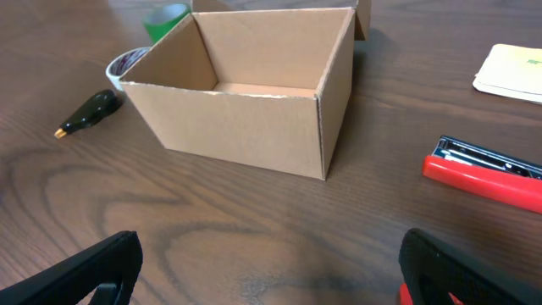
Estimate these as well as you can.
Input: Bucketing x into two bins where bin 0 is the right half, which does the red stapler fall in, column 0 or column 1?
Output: column 0
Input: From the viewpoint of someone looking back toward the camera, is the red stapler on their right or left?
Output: left
